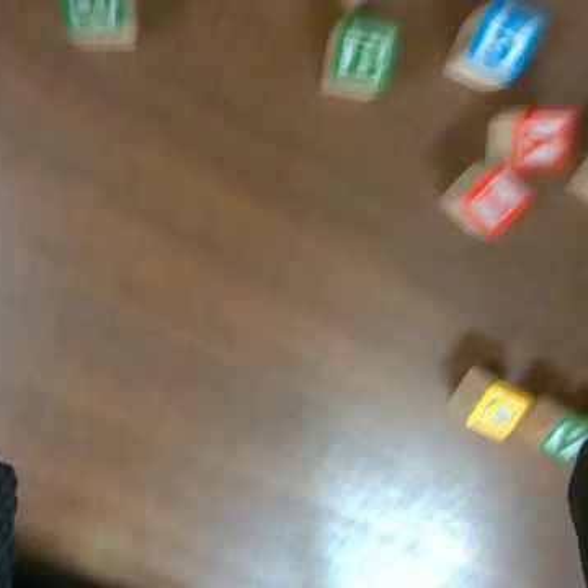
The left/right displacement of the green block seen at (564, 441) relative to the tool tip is 18.6 centimetres to the right.
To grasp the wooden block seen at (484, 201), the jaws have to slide right.
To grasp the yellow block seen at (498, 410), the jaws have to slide right.
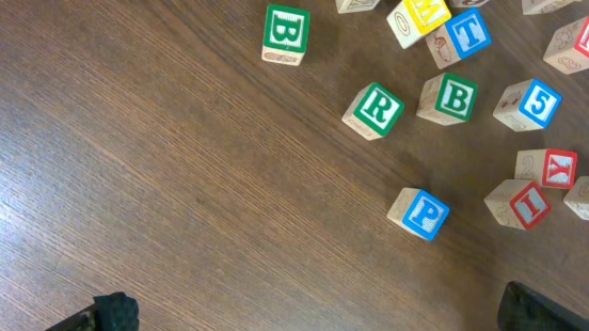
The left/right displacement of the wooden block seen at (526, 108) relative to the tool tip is 17.5 centimetres to the right.
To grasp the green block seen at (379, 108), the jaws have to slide right.
